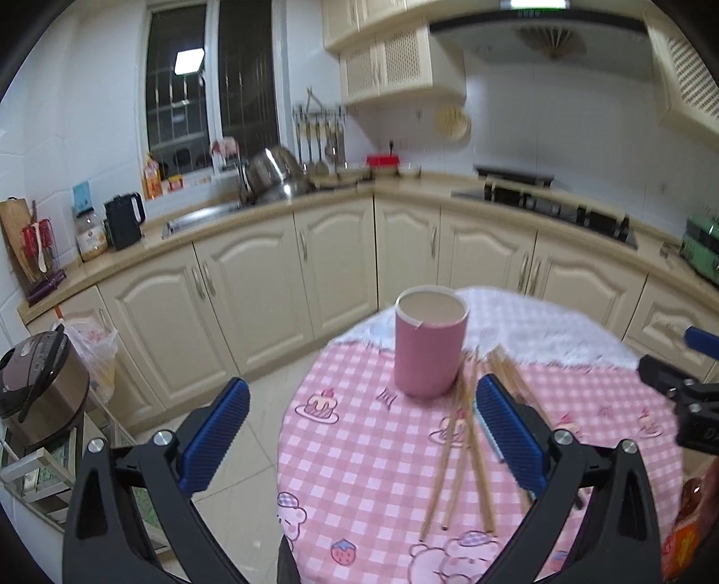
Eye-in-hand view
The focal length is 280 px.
> depth from camera for the white fringed cloth located at (539, 333)
38.8 centimeters
> depth from camera for pixel (234, 348)
113.5 centimeters
> depth from camera for pixel (385, 114)
166.7 centimeters
> depth from camera for pixel (548, 284)
77.0 centimeters
> depth from camera for pixel (432, 117)
140.1 centimeters
